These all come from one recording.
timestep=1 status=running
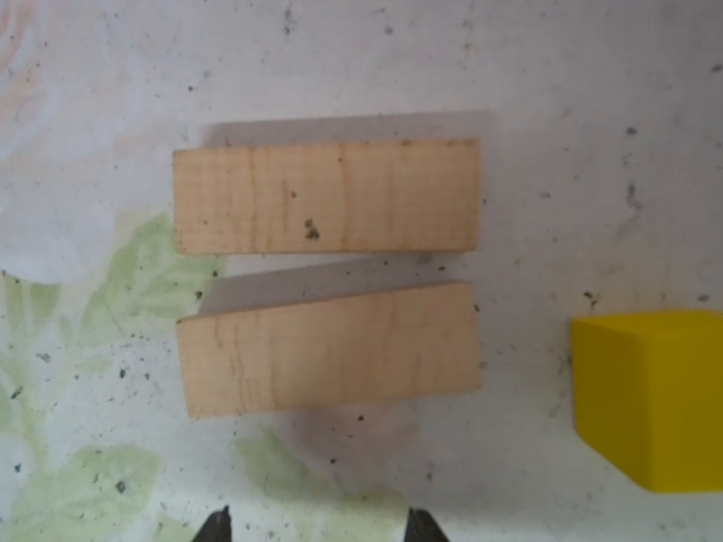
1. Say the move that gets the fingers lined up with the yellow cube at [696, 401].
right 2.9 in and up 1.4 in
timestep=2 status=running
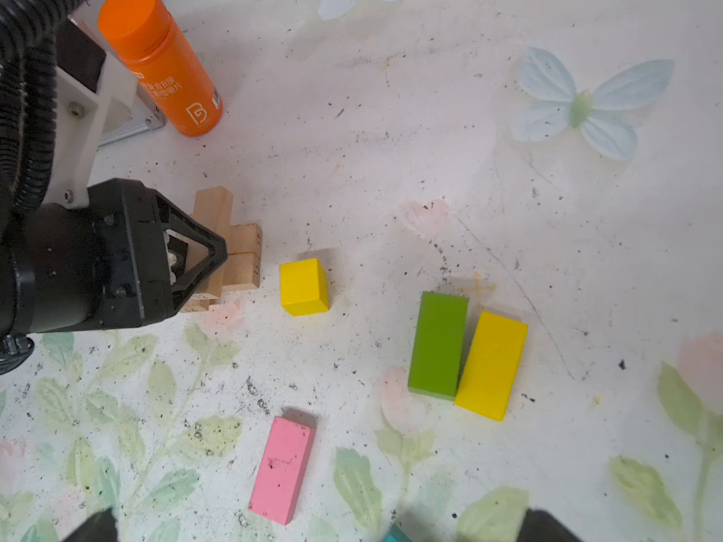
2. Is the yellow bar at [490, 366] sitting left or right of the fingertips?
right
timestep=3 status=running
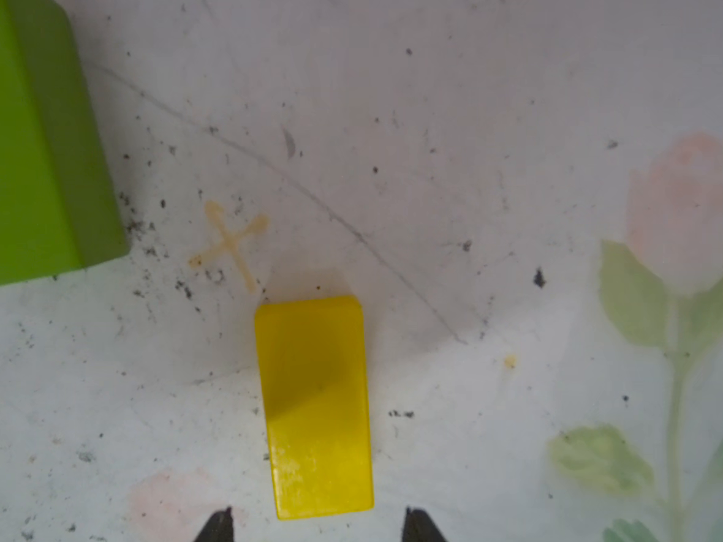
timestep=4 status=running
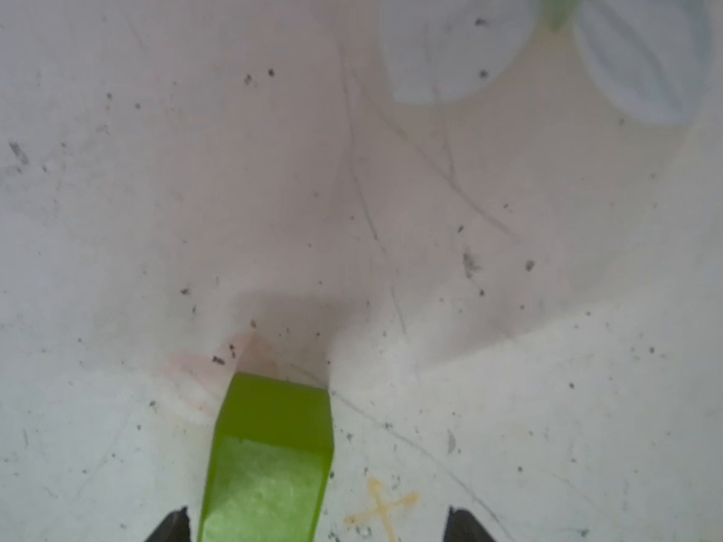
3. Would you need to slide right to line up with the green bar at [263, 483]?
no
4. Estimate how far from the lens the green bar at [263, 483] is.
3.8 in
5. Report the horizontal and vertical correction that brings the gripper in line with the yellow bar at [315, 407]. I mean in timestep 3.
right 0.0 in and up 0.4 in
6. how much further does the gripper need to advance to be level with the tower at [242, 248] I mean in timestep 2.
10.0 in
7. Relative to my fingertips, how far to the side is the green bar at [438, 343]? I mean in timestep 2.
right 3.1 in
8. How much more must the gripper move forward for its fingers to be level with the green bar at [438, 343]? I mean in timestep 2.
6.3 in
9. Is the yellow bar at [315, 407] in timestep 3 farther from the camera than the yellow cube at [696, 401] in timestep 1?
yes
